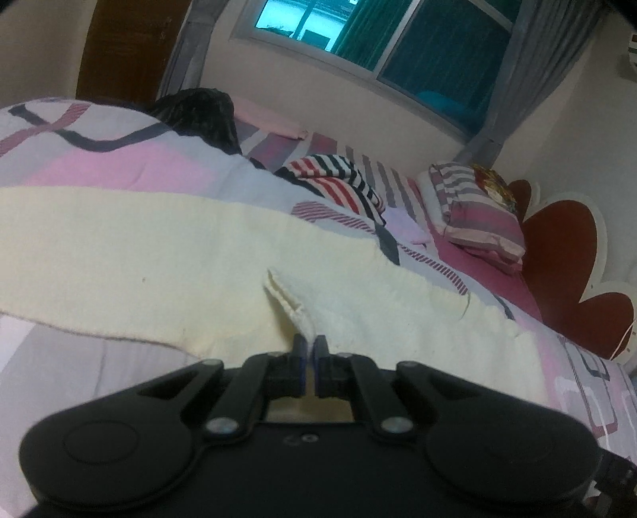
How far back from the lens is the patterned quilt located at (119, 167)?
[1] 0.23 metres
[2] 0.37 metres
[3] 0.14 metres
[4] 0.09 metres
1

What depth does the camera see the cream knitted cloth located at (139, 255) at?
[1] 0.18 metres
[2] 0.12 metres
1

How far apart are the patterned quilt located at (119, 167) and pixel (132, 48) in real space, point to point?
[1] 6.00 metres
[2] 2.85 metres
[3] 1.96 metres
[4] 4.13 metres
3

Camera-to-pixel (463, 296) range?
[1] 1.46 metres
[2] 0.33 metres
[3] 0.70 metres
2

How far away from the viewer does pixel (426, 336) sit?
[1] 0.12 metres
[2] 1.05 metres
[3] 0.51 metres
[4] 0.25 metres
4

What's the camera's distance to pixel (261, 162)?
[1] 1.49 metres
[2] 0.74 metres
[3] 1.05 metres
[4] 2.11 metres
3

